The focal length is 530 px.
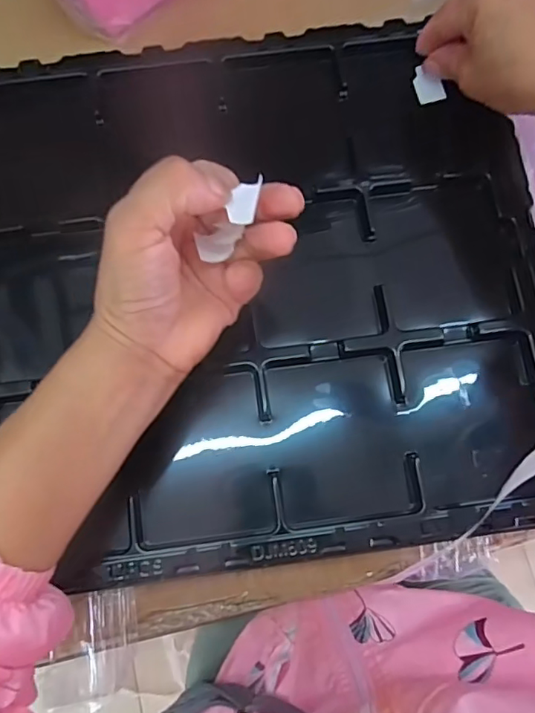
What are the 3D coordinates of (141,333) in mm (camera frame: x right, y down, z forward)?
(-53, -9, 221)

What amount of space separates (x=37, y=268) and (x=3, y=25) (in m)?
0.240

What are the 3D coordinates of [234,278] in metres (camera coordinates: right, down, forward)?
(-0.016, -0.037, 0.257)

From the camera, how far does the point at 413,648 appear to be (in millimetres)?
351

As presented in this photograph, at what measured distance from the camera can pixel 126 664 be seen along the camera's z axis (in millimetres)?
975

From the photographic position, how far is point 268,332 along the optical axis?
40.1 centimetres

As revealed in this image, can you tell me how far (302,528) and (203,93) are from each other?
0.281m

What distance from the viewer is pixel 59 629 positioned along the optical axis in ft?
0.794

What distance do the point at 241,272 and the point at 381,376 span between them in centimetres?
12.7

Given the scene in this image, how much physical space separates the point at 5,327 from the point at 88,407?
14.4cm

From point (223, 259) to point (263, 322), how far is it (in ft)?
0.503

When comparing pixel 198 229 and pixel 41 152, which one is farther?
pixel 41 152

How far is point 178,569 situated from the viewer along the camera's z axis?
11.16 inches

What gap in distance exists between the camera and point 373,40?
14.71 inches

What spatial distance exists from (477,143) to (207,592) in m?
0.343

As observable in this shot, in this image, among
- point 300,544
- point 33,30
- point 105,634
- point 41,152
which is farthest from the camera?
point 33,30

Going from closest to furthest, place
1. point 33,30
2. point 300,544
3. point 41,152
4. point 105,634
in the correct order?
point 300,544 → point 105,634 → point 41,152 → point 33,30

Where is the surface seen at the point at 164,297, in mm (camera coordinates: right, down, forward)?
(-43, -24, 222)

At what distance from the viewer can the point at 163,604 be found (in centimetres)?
33.1

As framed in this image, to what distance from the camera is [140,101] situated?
35.5 cm

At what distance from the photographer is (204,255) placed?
247mm

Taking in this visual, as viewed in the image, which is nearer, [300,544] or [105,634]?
[300,544]
